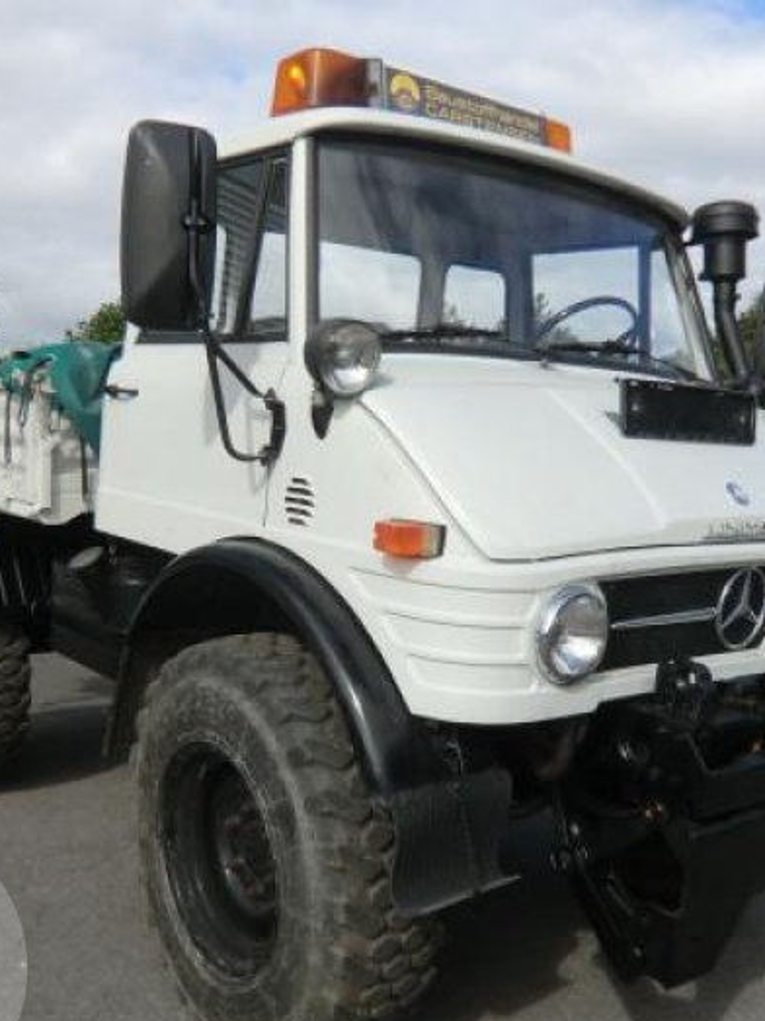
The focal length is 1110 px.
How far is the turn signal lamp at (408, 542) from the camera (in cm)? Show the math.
Edges: (372, 537), (444, 542)
True span ≈ 15.8 cm
Apparent span = sqrt((444 - 372)^2 + (542 - 537)^2) = 72 px
Depth = focal length * true span / apparent span = 1110 * 15.8 / 72 = 243.6 cm
